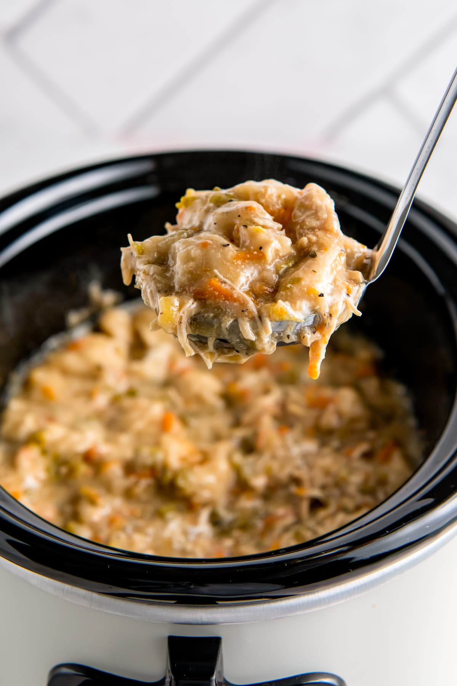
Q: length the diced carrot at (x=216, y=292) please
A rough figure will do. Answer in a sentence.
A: It's 17 millimeters long.
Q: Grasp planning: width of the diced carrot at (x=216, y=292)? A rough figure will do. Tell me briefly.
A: Around 8 millimeters, I'd say.
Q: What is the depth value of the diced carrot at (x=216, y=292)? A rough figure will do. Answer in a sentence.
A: I'd estimate 461 millimeters.
